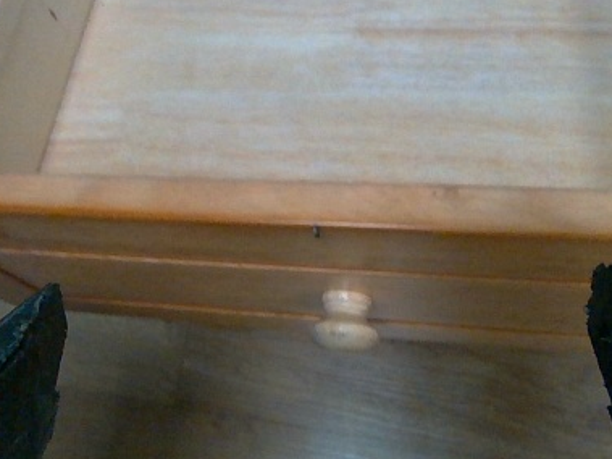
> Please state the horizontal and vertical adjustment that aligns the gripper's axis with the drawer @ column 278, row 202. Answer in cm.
Move 0.4cm to the left and 3.4cm down.
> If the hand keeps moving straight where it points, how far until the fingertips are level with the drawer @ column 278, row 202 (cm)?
Something like 7.7cm.
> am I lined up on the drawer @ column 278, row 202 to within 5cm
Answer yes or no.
yes
